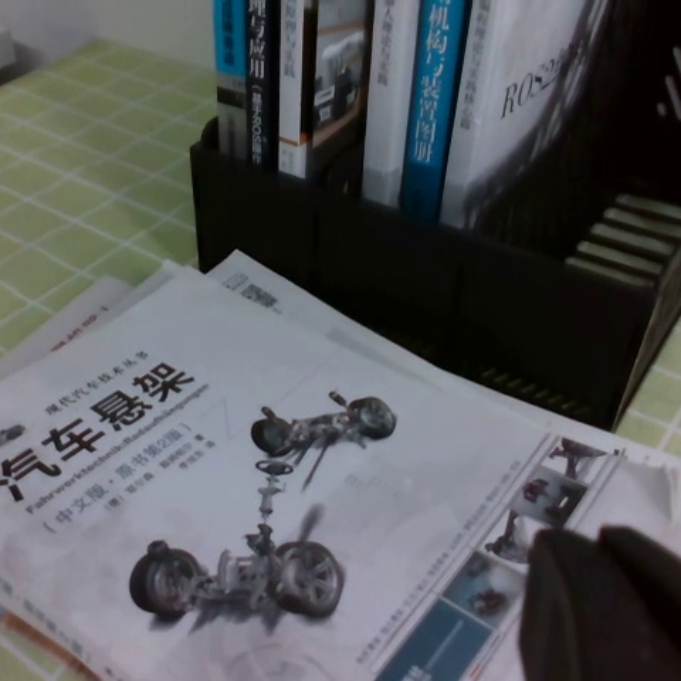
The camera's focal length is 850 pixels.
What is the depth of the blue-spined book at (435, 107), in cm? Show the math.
Actual span ≈ 2.1 cm
Edge pixels: (412, 104), (454, 111)
Apparent span = √((454 − 412)² + (111 − 104)²) = 43 px
Distance = focal length × actual span / apparent span = 850 × 2.1 / 43 = 41.5 cm
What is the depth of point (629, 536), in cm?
10.9
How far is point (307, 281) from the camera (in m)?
0.459
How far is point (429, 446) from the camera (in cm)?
34.7
